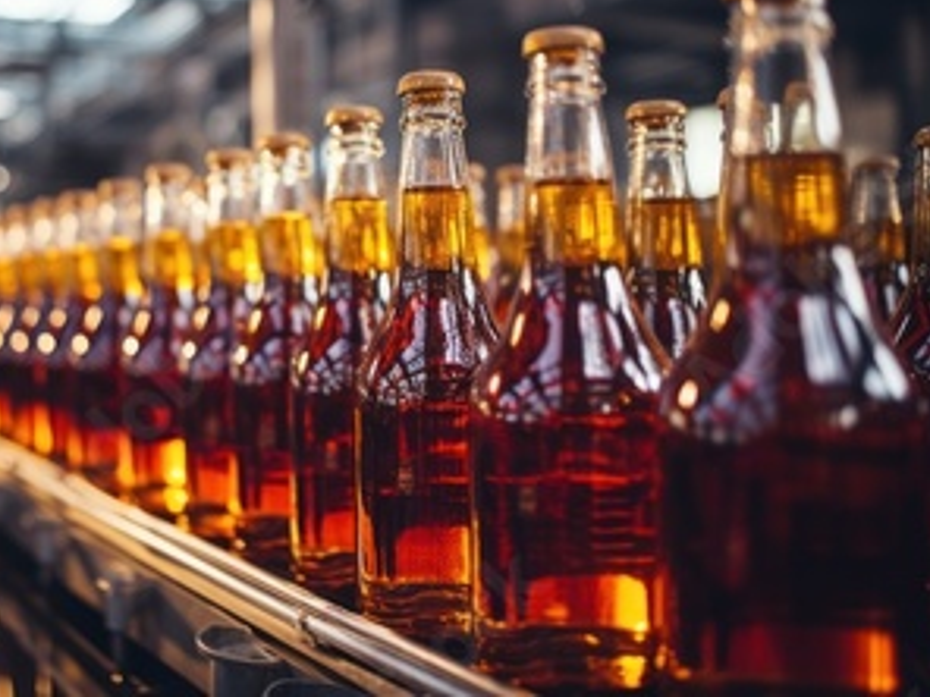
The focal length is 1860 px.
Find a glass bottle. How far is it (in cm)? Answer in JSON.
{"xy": [425, 384], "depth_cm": 67.7}
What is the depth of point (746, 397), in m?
0.52
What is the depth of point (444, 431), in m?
0.67
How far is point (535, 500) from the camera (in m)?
0.59
